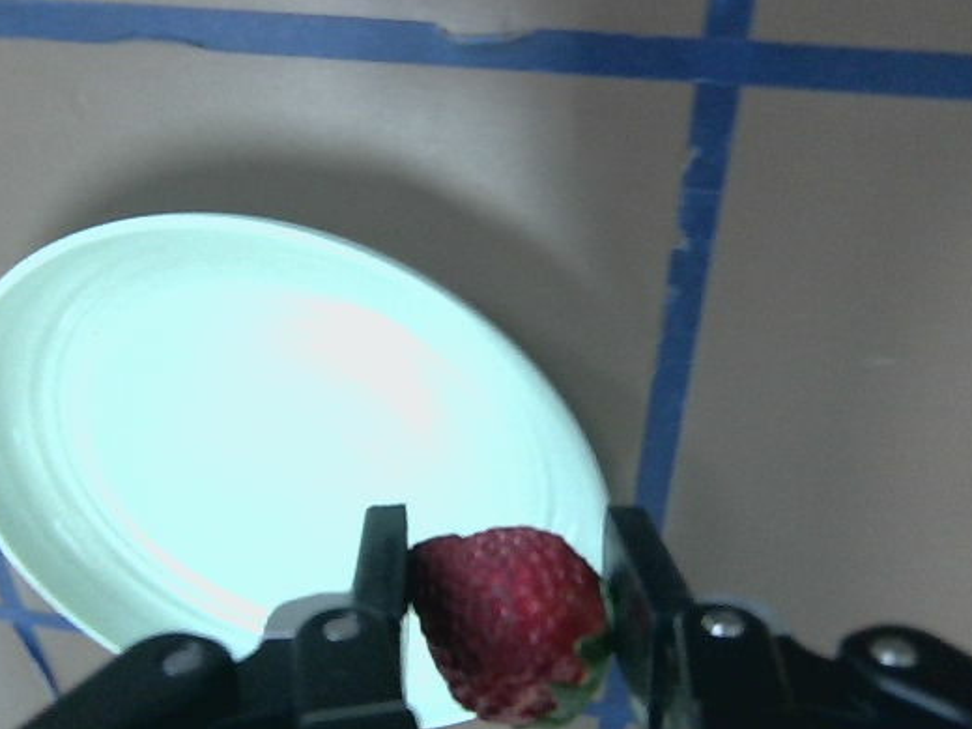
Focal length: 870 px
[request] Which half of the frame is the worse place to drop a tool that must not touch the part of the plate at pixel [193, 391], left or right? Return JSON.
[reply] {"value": "left"}
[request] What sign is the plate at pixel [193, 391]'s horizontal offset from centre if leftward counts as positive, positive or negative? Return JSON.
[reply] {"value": "positive"}
